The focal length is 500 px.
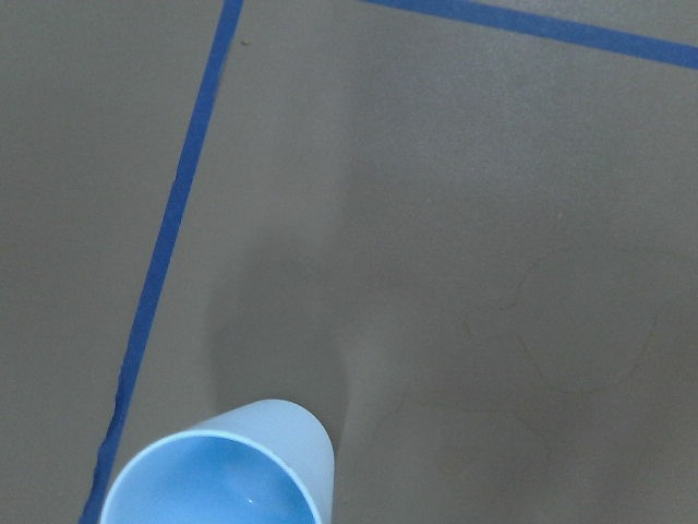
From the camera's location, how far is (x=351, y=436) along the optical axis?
23.7cm

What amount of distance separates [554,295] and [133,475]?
0.607ft

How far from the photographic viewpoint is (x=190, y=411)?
24.5cm

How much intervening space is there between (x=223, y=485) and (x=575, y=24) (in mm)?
265

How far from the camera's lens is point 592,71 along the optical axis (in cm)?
23.0

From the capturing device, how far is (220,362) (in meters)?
0.244

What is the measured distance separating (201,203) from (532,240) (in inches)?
6.25

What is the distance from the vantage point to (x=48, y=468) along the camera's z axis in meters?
0.252

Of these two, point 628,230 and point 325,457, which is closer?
point 325,457

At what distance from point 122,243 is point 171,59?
95mm

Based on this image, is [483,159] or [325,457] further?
[483,159]

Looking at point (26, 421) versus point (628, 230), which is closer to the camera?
point (628, 230)

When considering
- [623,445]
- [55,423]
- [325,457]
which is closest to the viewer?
[325,457]

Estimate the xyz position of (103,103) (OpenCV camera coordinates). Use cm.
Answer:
(-12.4, -7.9, 25.4)

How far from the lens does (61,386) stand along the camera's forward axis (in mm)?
252

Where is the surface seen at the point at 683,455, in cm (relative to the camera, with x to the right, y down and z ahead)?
(14.8, 8.7, 22.2)

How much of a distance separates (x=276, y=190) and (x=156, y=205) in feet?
0.200

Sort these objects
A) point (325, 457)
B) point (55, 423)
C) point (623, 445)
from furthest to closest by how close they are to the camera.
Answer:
point (55, 423) → point (623, 445) → point (325, 457)

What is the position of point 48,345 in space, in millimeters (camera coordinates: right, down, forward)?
(-152, 43, 254)

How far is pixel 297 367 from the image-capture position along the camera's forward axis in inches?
9.45

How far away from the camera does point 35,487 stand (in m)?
0.253

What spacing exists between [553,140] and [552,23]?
5.4 cm

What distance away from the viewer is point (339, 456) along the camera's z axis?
0.237m
